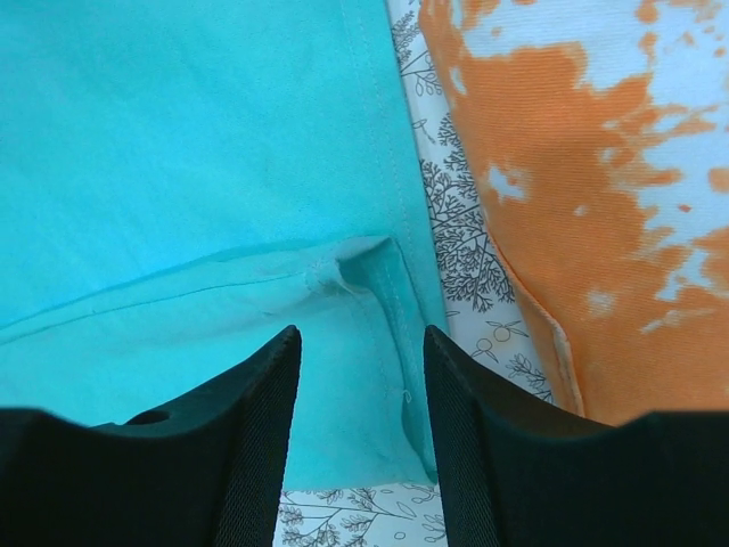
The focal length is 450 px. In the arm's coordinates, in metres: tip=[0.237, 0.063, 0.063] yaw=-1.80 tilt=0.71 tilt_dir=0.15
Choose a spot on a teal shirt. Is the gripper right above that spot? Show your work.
Teal shirt: pixel (194, 149)
Spot straight below the gripper: (396, 299)
Gap right in the picture: about -0.099 m
Gap up in the picture: about 0.065 m
Picture right, in the arm's axes = (cos(yaw), sin(yaw)) = (cos(-1.80), sin(-1.80)) = (-0.227, -0.974)
Picture up, in the arm's axes = (-sin(yaw), cos(yaw)) = (0.974, -0.227)
Move = gap right * picture right + gap up * picture up = -0.099 * (-0.227, -0.974) + 0.065 * (0.974, -0.227) = (0.086, 0.082) m
Target = tip + move = (0.237, 0.063) + (0.086, 0.082) = (0.323, 0.145) m
Distance to move = sqrt(0.086^2 + 0.082^2) = 0.119 m
Lined up (within 0.02 m)? 0.119 >= 0.02, so no
